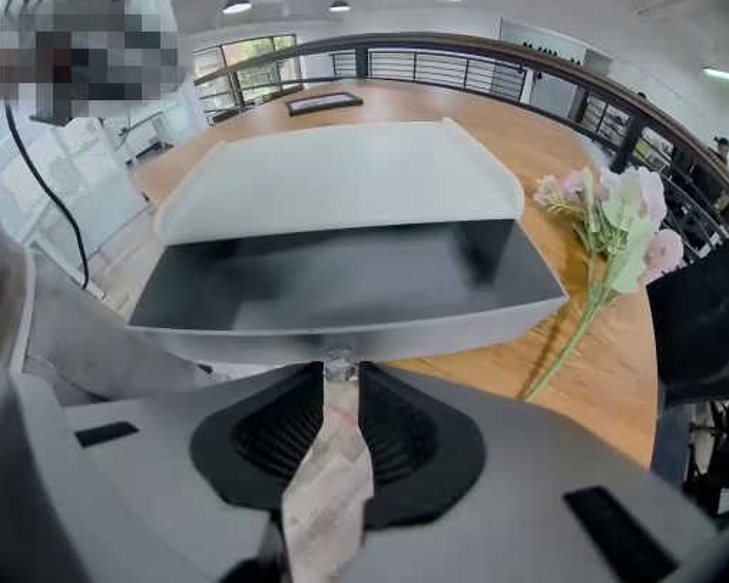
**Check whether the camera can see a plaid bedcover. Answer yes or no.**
no

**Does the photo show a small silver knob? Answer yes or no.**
yes

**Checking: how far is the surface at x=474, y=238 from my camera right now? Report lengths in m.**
around 0.167 metres

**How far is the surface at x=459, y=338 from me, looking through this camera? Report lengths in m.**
around 0.123 metres

